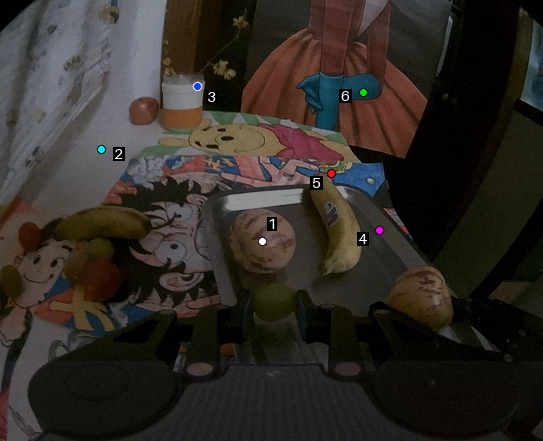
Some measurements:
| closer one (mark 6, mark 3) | Mark 3 |
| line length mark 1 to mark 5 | 0.200 meters |
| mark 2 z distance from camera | 0.342 meters |
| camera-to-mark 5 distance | 0.337 meters |
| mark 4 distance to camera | 0.272 meters |
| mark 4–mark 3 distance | 0.394 meters |
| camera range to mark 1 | 0.181 meters |
